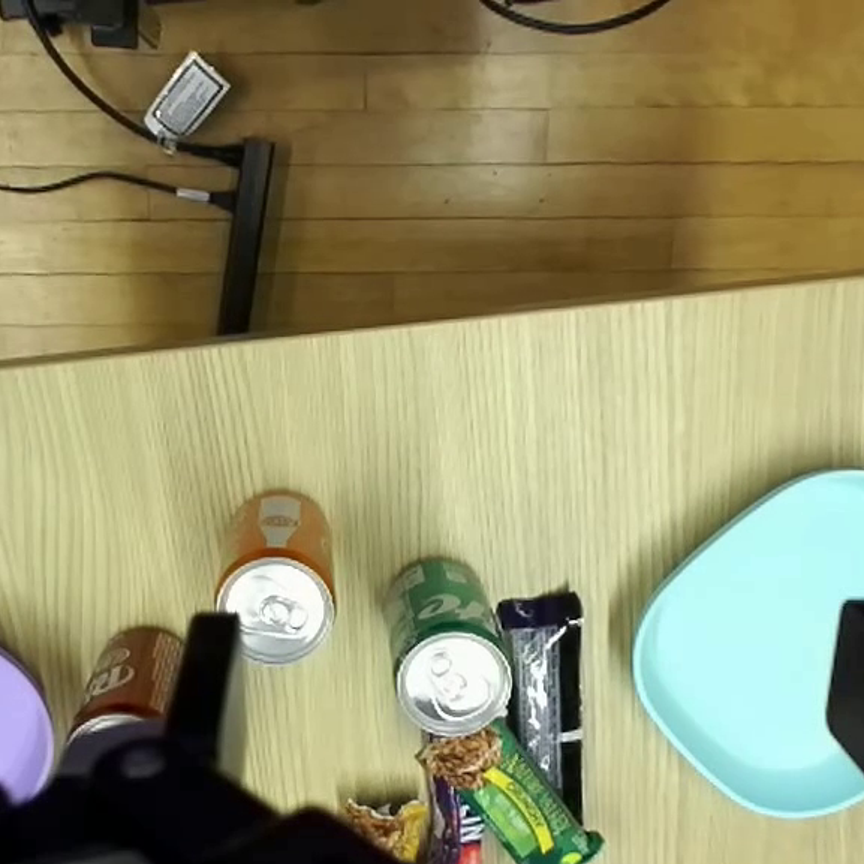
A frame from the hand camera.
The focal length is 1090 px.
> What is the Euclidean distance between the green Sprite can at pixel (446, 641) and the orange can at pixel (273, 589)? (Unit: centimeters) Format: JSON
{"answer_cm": 8.5}
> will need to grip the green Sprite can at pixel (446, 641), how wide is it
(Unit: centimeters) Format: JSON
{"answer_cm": 5.1}
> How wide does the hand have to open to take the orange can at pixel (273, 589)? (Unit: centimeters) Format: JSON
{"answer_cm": 5.0}
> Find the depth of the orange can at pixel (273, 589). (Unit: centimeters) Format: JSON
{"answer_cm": 50.1}
